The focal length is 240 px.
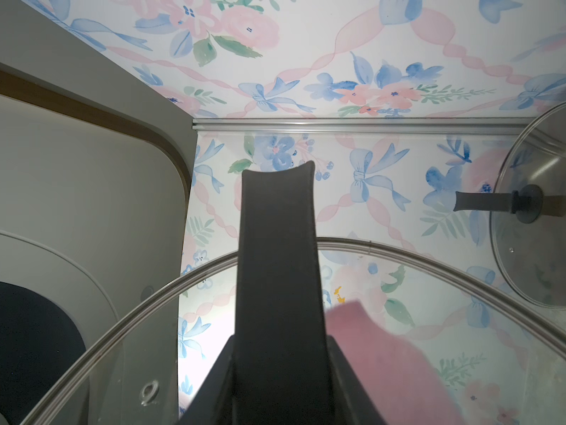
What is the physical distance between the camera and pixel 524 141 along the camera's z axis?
1.534ft

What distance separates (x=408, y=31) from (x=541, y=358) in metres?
0.648

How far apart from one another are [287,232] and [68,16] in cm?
59.1

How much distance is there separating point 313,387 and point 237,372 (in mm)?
24

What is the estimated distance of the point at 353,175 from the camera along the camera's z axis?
2.263 feet

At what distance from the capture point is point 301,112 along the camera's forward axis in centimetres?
67.9

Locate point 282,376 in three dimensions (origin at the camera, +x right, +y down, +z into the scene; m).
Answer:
(0.000, 0.048, 0.075)

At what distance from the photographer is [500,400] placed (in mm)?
578

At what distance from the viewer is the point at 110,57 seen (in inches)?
21.04

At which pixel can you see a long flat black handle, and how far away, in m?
(277, 256), 0.098 m

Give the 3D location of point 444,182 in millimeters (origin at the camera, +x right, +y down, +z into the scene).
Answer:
(425, -74, 618)

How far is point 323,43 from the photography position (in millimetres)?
393

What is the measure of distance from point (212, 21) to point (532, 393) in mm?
919

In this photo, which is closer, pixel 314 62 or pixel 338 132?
pixel 314 62

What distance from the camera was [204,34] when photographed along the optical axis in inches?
16.40

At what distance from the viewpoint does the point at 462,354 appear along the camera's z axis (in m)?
0.602

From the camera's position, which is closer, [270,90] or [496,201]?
[496,201]

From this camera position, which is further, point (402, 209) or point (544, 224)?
point (402, 209)
